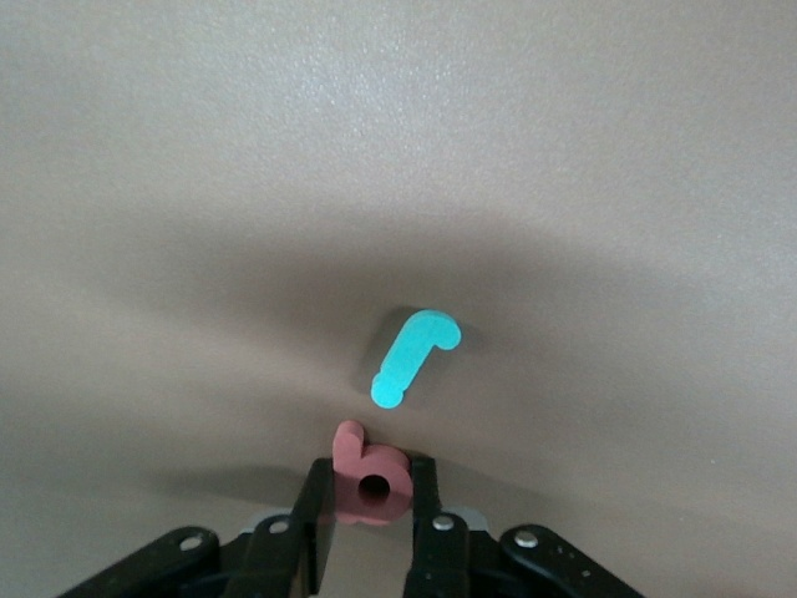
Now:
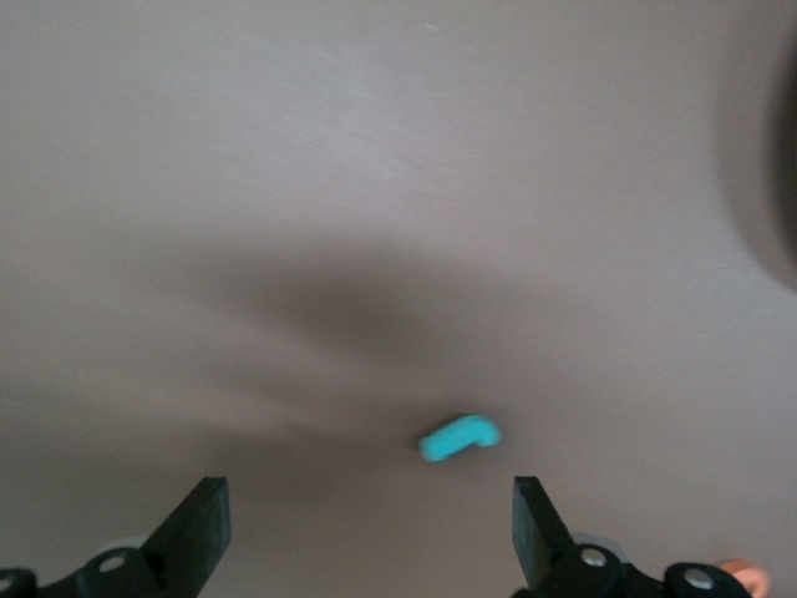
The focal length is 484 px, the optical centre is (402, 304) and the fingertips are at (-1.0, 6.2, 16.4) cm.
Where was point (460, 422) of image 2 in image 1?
[412, 323]
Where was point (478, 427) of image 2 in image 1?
[435, 325]
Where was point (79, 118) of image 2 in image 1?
out of view
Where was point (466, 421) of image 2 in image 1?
[418, 320]
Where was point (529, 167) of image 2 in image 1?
out of view
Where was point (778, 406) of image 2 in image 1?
out of view
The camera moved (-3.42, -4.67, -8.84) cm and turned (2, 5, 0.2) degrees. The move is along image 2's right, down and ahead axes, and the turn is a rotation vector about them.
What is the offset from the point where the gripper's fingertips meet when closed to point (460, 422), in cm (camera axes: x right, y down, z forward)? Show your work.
Same point in image 1: (412, 323)
Lens distortion: small
Corrected for the turn = (412, 323) rotated by (-2, -5, -0.2) degrees = (370, 340)
Disparity in x = 370 - 460 = -90 px
Pixels from centre = 370 - 402 = -32 px
Depth = (focal length * move right - pixels from centre * move ahead) / disparity = (484 * (-3.42) - (-32) * (-8.84)) / (-90) = (-1655.28 - 282.88) / (-90) = -1938.16 / (-90) = 21.5 cm
Right of the camera = (x - centre x) * depth / focal length = (460 - 402) * 21.5 / 484 = 2.6 cm
Down from the camera = (y - centre y) * depth / focal length = (422 - 304) * 21.5 / 484 = 5.2 cm
Offset = (right, down, depth) - fingertips = (2.6, 5.2, 21.5) - (-1.0, 6.2, 16.4) = (3.6, -1.0, 5.1) cm
Between the fingers? no
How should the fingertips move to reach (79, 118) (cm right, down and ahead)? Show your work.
Same point in image 1: out of view, so can't triangulate
Depth by eye ~ 18.7 cm
Right of the camera ~ -12.6 cm
Down from the camera ~ -7.3 cm
Offset = (right, down, depth) - fingertips = (-12.6, -7.3, 18.7) - (-1.0, 6.2, 16.4) = (-11.6, -13.5, 2.3) cm
Between the fingers? no
